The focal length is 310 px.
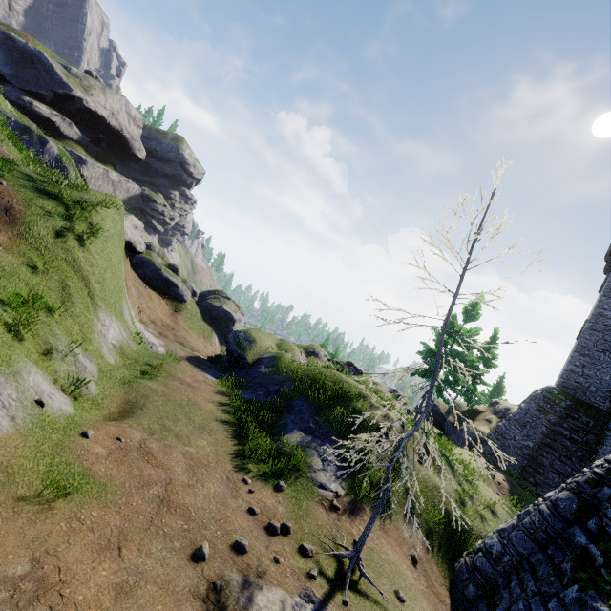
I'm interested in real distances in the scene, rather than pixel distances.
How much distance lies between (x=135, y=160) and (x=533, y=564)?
7615cm

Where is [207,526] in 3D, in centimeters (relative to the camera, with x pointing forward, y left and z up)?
(631, 202, -456)

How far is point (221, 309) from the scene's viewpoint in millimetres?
36375

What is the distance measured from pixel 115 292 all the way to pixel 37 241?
448 centimetres

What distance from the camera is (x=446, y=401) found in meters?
24.9

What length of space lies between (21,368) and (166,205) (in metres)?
72.0

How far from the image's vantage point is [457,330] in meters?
26.5

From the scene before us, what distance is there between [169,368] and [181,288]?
18.7m

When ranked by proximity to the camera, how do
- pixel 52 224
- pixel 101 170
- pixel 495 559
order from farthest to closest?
1. pixel 101 170
2. pixel 52 224
3. pixel 495 559

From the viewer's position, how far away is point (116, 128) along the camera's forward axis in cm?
5481

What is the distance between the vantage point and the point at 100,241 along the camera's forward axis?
1492cm

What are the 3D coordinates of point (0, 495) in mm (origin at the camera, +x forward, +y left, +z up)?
(4840, 4832, -3002)

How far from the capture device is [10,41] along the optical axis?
41.7m

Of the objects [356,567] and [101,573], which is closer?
[101,573]

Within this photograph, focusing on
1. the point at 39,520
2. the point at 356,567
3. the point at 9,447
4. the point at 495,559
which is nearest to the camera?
the point at 39,520

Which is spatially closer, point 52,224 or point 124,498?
point 124,498

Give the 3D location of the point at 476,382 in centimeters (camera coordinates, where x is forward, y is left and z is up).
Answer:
(3073, -1724, -773)

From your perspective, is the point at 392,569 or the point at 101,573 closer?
the point at 101,573

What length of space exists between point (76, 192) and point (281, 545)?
17358 millimetres

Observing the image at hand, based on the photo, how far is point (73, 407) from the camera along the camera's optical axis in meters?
8.25

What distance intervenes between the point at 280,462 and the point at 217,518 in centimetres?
328

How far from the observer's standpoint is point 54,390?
8.15m

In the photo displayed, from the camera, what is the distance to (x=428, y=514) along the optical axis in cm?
1056
